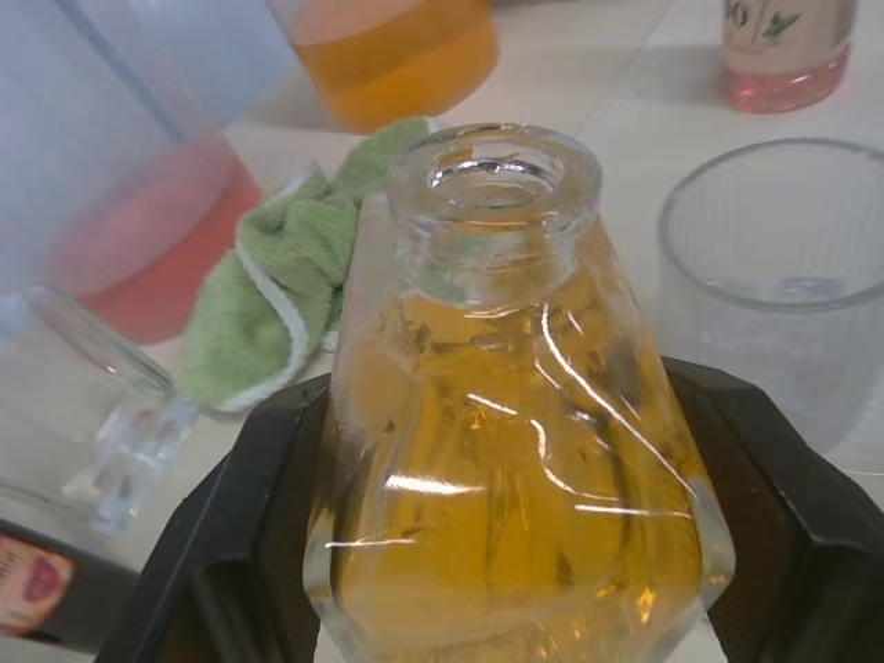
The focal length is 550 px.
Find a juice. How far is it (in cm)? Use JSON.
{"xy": [384, 61], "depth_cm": 38.3}
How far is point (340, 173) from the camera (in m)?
0.367
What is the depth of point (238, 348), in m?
0.305
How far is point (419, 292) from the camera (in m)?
0.083
